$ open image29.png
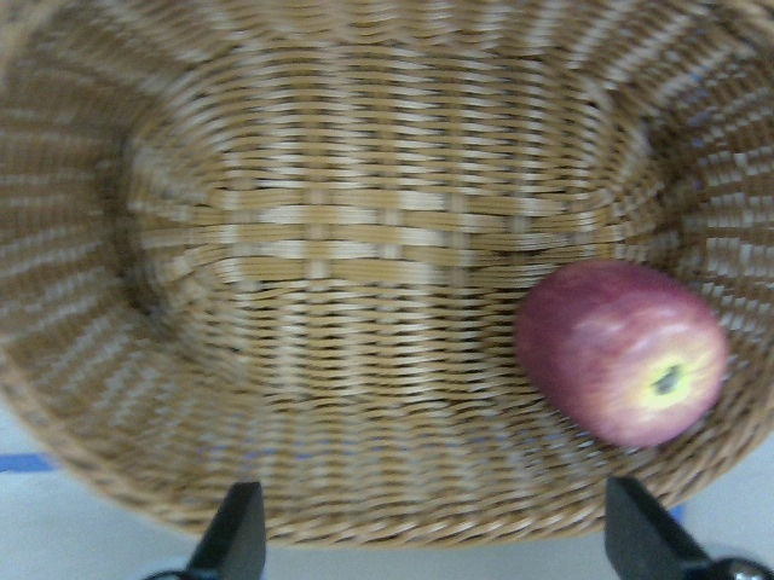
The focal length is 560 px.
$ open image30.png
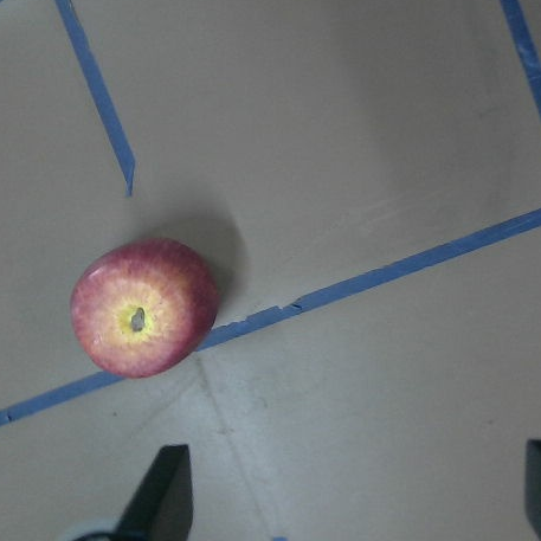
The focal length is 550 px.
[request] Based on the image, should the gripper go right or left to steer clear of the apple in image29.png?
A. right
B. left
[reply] B. left
